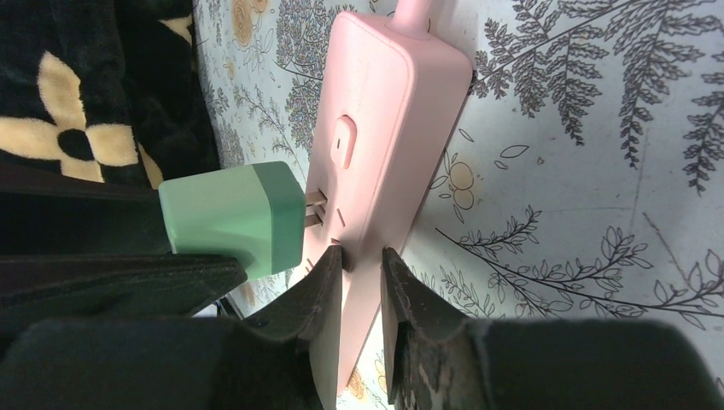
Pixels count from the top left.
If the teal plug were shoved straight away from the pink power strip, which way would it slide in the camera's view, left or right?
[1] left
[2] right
[1] left
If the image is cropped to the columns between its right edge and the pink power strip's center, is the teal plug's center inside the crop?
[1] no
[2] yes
[1] no
